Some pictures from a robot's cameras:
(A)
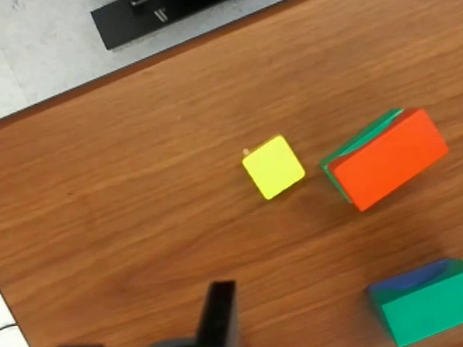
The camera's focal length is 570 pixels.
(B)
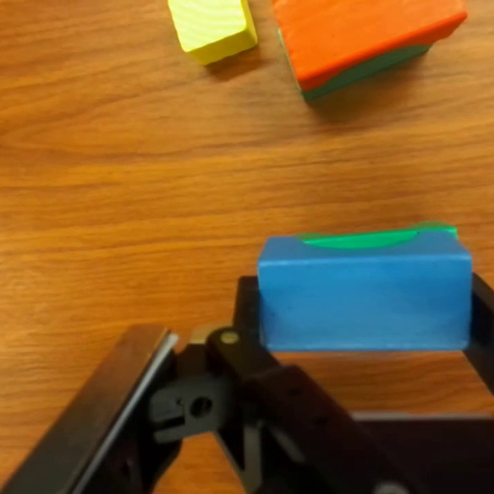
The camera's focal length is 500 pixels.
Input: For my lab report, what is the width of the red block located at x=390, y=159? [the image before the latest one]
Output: 3.1 centimeters
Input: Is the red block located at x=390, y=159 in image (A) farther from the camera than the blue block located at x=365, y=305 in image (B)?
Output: yes
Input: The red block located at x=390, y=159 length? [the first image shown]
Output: 6.0 centimeters
